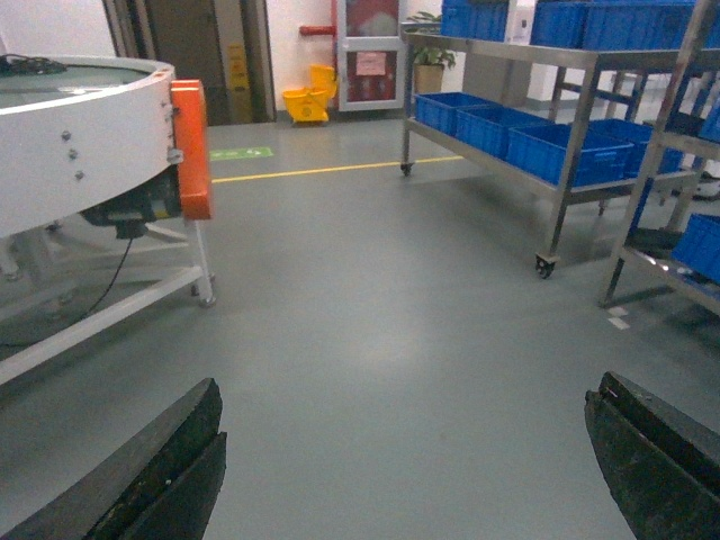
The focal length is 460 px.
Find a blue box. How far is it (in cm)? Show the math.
Position in the image: (699, 248)
Edge pixels: (695, 214), (695, 270)
Apparent size = 270 − 214 = 56 px
Actual size ≈ 18.6 cm
Depth = focal length × actual size / apparent size = 460 × 18.6 / 56 = 152.8 cm
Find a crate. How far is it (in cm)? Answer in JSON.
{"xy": [536, 149], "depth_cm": 190.6}
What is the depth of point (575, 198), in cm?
179.9
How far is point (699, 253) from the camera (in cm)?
149.1
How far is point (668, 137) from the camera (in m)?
1.409
